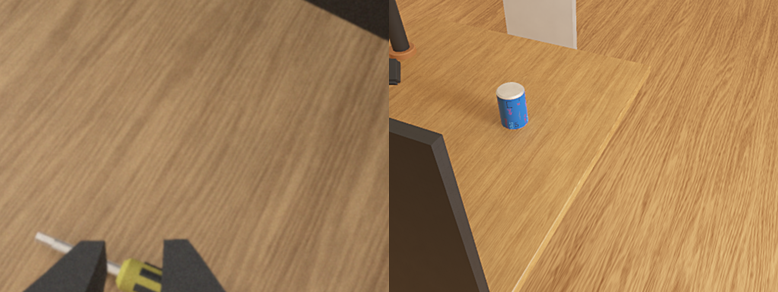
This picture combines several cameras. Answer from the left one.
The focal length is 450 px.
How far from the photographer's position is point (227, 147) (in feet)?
0.910

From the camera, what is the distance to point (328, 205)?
27.0 cm

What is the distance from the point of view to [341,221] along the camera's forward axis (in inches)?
10.52

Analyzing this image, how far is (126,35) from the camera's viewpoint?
0.302 m

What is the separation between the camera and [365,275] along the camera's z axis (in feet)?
0.840

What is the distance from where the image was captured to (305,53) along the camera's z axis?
0.313m

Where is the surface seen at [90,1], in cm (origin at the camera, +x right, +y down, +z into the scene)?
(-7.2, -10.0, 30.9)

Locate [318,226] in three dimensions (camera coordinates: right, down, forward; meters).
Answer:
(0.072, 0.047, 0.264)

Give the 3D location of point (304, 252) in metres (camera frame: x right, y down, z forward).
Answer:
(0.063, 0.061, 0.257)

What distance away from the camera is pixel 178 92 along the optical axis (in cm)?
28.9

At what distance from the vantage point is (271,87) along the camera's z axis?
299 millimetres

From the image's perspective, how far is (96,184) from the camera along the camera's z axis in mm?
258
